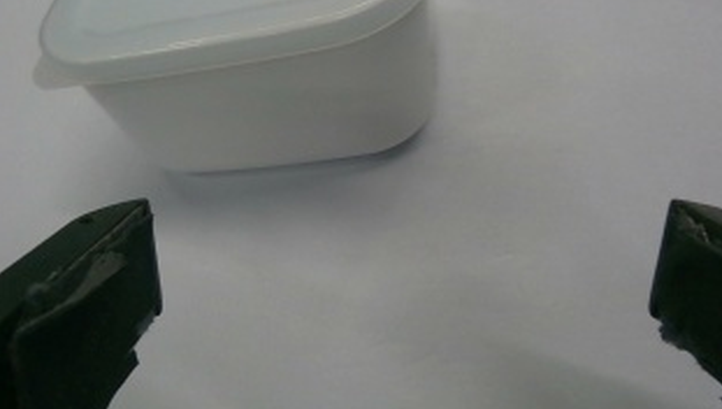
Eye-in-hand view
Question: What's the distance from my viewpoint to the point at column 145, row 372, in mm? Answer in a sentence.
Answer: The point at column 145, row 372 has a depth from the camera of 157 mm.

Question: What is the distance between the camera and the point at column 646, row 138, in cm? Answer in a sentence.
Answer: From where the picture was taken, the point at column 646, row 138 is about 16.5 cm away.

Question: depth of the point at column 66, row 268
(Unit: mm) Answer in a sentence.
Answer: The range from the camera to the point at column 66, row 268 is 67 mm.

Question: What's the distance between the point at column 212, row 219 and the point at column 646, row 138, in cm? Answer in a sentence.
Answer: In the real scene, the point at column 212, row 219 and the point at column 646, row 138 are separated by 15.3 cm, point to point.

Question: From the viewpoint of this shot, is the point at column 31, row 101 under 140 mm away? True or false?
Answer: False.

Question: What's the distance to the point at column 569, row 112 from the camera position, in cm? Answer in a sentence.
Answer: Relative to the camera, the point at column 569, row 112 sits at a depth of 17.8 cm.

